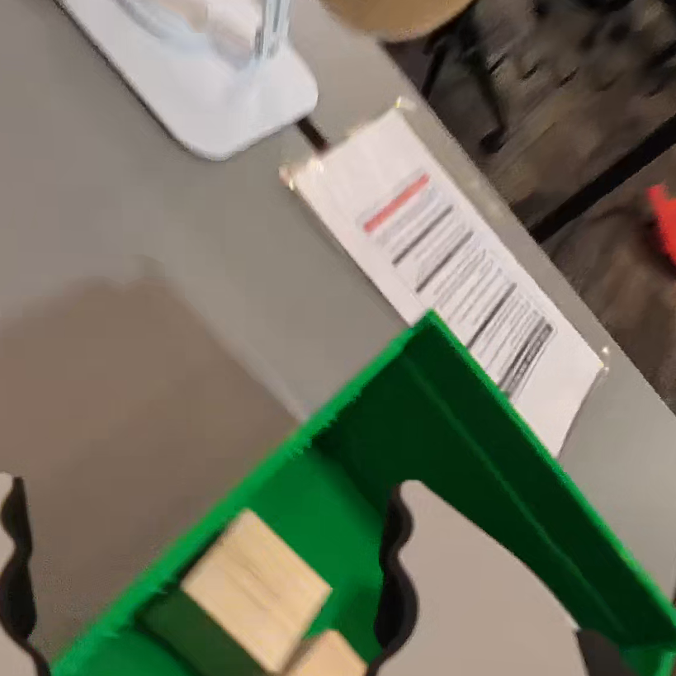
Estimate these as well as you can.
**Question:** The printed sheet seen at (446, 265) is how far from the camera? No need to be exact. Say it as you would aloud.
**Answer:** five hundred seventy-seven millimetres

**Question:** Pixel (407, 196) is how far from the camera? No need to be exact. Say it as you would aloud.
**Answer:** five hundred ninety-one millimetres

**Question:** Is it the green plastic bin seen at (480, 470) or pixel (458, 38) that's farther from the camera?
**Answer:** pixel (458, 38)

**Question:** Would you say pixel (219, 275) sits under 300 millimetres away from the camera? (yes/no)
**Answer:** no

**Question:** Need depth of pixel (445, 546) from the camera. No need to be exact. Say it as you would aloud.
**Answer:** one hundred seven millimetres

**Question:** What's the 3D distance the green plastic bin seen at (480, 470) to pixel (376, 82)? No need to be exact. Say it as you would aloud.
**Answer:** four hundred three millimetres

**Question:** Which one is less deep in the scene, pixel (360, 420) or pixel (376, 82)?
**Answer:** pixel (360, 420)

